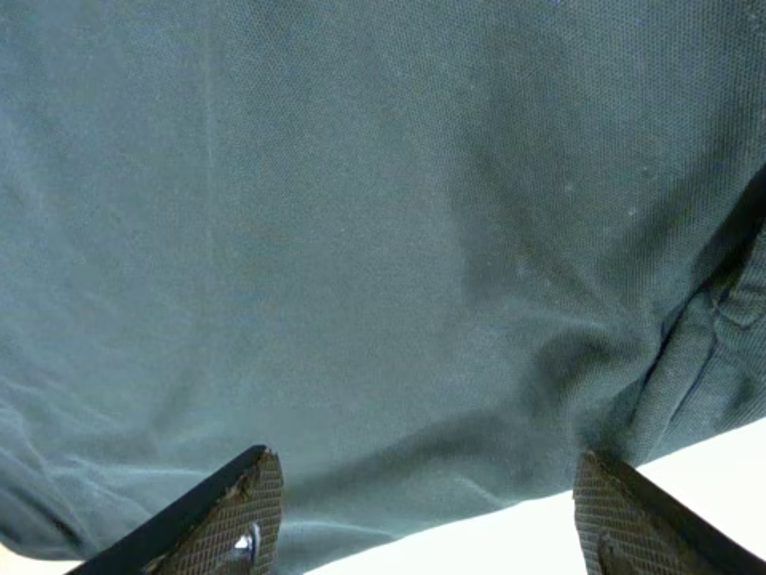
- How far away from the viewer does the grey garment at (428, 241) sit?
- 173 millimeters.
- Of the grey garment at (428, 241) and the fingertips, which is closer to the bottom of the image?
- The fingertips.
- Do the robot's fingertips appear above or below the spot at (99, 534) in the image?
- Above.
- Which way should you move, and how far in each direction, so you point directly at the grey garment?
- Right by 0 millimeters; up by 13 millimeters.
